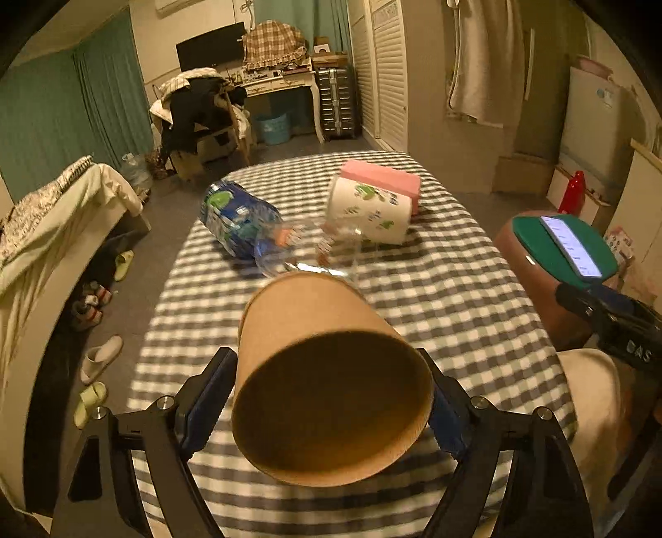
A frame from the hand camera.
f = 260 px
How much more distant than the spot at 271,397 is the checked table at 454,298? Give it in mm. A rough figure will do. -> About 102 mm
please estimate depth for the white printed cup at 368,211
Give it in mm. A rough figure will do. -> About 226 mm
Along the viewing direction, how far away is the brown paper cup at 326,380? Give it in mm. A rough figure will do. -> About 111 mm
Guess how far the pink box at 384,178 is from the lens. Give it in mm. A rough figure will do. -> About 264 mm
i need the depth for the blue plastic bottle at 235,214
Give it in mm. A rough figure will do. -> About 231 mm
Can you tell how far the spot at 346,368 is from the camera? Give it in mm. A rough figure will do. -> About 111 mm
